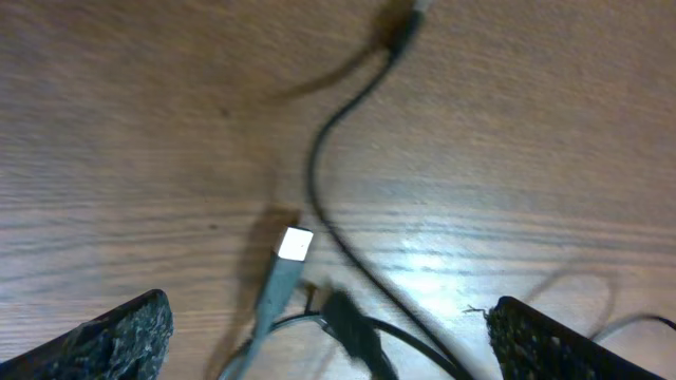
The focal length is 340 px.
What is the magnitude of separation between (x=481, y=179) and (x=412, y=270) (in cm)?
5.7

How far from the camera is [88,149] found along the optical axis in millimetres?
118

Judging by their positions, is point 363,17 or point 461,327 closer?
point 363,17

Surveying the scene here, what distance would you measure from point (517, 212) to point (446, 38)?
99 millimetres

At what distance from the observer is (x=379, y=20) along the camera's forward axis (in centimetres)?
13.6

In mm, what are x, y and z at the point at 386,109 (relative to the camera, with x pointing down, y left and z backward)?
(-35, -20, -146)

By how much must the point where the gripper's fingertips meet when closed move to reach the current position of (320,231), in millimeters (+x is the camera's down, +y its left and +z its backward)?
(-16, 7, -57)

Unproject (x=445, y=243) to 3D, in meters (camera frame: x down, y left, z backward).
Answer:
(0.027, -0.054, -0.174)

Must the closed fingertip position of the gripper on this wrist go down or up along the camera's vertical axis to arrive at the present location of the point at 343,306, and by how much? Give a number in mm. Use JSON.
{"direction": "down", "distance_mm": 22}

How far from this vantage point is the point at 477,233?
0.179 m

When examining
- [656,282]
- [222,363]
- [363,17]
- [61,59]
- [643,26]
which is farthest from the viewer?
[656,282]

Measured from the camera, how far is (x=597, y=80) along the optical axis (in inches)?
6.94

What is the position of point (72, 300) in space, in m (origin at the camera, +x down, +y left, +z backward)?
(0.042, 0.101, -0.129)

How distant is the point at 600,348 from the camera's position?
66 millimetres

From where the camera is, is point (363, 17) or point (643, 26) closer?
point (363, 17)

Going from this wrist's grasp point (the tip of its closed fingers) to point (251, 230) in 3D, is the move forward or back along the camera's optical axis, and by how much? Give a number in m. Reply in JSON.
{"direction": "forward", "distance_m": 0.048}

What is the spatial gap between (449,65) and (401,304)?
0.118m

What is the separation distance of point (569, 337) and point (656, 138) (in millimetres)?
201

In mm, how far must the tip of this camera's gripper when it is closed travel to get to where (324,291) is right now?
67

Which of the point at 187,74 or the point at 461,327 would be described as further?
the point at 461,327

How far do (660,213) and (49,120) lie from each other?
12.84 inches

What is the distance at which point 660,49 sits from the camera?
7.22 inches

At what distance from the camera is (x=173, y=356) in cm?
14.7

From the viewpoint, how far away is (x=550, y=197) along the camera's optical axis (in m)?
0.188

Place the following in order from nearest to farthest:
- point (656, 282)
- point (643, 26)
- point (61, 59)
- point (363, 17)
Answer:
1. point (61, 59)
2. point (363, 17)
3. point (643, 26)
4. point (656, 282)

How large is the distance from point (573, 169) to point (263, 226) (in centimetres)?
16.9

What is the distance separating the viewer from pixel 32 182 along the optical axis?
0.378ft
